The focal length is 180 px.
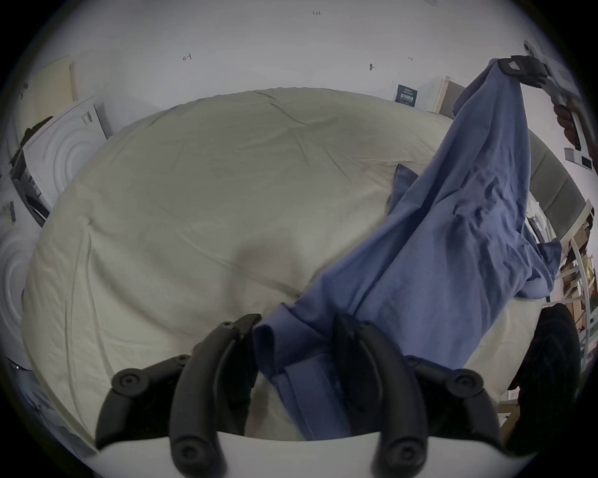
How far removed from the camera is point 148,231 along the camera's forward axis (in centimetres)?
13.5

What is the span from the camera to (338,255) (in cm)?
13.7

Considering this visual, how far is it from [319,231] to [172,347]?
0.145 meters

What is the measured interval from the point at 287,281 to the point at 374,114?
0.514 meters

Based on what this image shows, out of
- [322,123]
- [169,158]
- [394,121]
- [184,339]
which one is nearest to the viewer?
[184,339]

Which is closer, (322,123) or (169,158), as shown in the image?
(169,158)

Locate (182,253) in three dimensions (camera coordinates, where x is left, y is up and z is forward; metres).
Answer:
(0.097, -0.011, 0.126)

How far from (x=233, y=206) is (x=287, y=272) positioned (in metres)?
0.081

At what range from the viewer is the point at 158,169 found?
196 millimetres

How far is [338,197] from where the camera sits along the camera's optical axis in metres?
0.169

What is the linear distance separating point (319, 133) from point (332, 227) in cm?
19.4

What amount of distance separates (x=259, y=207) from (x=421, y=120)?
2.379 ft

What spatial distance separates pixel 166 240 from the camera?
0.131m

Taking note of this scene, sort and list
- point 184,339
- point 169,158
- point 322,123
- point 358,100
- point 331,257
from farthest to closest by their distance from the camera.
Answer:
point 358,100 → point 322,123 → point 169,158 → point 331,257 → point 184,339

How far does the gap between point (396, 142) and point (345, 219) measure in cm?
24.5

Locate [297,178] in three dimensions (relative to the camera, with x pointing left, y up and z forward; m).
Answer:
(0.002, 0.065, 0.182)

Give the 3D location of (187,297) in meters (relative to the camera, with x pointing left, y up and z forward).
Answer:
(0.082, -0.042, 0.109)

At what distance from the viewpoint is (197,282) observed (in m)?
0.115

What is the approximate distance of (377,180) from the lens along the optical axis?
0.192 meters

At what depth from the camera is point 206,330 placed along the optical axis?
98 mm

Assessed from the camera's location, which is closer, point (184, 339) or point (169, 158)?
point (184, 339)

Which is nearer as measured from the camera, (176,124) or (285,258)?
(285,258)

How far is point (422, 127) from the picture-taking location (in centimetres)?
39.2
